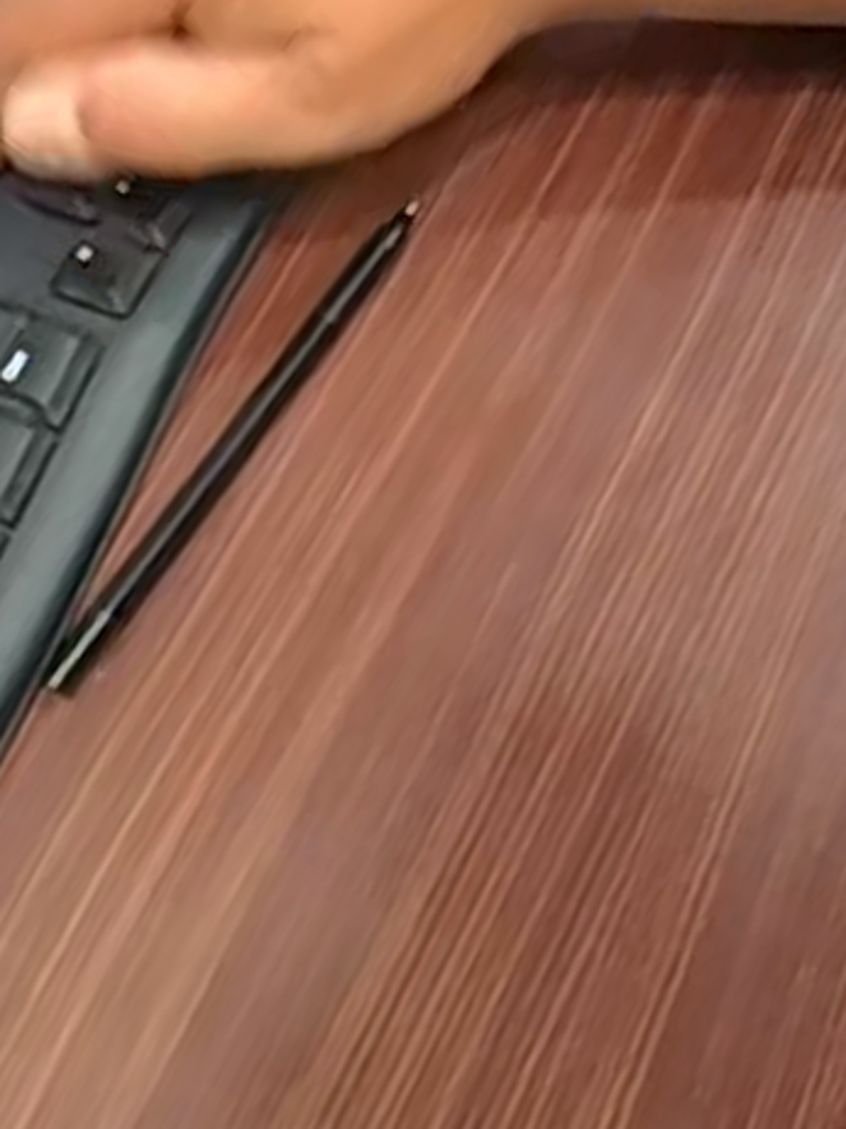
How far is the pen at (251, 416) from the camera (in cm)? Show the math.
Edges: (418, 202), (50, 690)
True size across the view ~ 14.3 cm
Apparent size = sqrt((418 - 50)**2 + (690 - 202)**2) = 611 px
Focal length ~ 1710 px
Depth = focal length * true size / apparent size = 1710 * 14.3 / 611 = 40.0 cm
